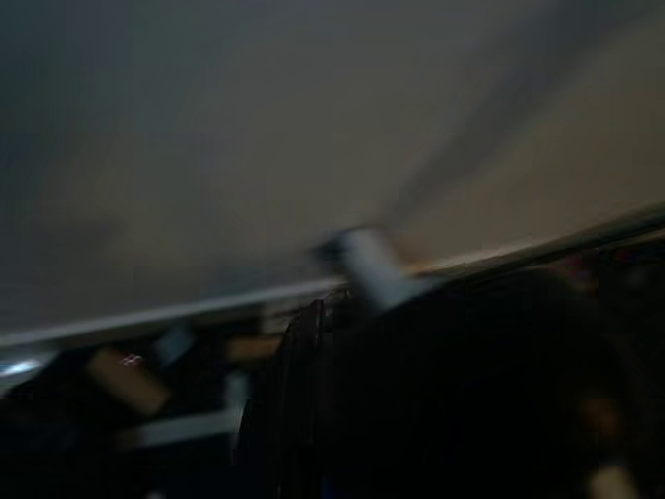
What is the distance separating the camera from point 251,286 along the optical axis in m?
0.607

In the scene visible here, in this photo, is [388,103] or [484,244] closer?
[388,103]

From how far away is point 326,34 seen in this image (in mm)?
259

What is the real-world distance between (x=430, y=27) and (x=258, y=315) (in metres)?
0.529

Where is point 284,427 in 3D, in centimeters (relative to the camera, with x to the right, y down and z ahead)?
(-0.9, 3.0, 7.1)

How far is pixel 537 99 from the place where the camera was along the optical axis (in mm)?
367

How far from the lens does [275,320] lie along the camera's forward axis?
709 mm

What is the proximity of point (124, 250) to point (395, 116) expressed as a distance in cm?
29.5

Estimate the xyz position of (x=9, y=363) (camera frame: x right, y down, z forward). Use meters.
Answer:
(-0.479, 0.167, 0.615)

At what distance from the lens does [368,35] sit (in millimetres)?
268

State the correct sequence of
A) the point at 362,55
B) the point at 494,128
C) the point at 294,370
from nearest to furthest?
the point at 294,370 < the point at 362,55 < the point at 494,128

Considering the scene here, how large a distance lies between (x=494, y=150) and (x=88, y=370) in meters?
0.627

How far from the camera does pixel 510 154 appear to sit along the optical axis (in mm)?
440

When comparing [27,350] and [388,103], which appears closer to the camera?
[388,103]

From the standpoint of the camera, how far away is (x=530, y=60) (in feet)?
1.057

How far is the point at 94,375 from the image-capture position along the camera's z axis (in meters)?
0.625

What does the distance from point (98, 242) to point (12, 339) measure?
0.970 feet

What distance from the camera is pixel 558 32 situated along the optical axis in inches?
11.98

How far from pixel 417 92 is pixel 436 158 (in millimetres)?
103

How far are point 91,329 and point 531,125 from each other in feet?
2.004

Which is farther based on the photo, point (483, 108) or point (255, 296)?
point (255, 296)

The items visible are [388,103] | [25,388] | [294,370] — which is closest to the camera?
[294,370]

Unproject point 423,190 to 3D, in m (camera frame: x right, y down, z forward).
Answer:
(0.094, -0.064, 0.466)
